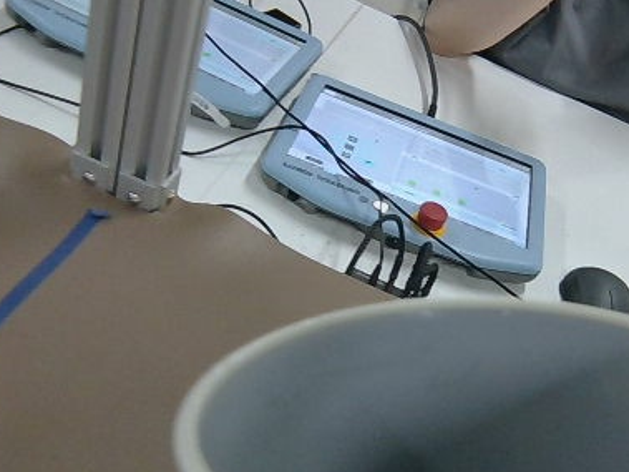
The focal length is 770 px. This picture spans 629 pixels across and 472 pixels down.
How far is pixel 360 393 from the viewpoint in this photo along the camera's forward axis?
0.471ft

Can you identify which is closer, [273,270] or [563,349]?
[563,349]

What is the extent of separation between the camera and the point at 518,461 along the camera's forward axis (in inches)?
5.71

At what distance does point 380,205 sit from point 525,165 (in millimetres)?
233

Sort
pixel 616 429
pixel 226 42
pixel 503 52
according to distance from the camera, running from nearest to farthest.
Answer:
pixel 616 429, pixel 226 42, pixel 503 52

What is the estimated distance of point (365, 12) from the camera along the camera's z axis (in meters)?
1.15

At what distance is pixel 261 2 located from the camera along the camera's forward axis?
3.492 ft

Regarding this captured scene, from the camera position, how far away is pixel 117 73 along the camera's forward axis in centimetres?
48.9

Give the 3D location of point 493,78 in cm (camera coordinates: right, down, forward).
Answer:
(26.2, -23.1, 110.5)

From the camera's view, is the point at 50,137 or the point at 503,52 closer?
the point at 50,137

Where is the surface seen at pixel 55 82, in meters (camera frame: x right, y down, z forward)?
(-0.258, -0.155, 0.807)

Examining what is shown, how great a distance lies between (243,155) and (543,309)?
67.8cm

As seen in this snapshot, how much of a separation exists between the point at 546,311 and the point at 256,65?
0.78m

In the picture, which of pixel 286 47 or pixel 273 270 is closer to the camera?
pixel 273 270

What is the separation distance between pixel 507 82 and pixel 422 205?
0.46 meters

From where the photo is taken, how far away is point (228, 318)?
1.636ft

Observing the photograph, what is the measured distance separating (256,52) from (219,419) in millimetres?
821

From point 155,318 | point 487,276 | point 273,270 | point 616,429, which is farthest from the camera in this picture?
point 487,276

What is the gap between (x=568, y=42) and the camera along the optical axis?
3.627 feet

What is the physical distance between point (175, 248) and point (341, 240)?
24.2cm

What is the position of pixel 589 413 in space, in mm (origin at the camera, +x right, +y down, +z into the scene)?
(50, 32, 135)

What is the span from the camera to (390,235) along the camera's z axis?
2.402 feet

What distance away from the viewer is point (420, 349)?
0.14m
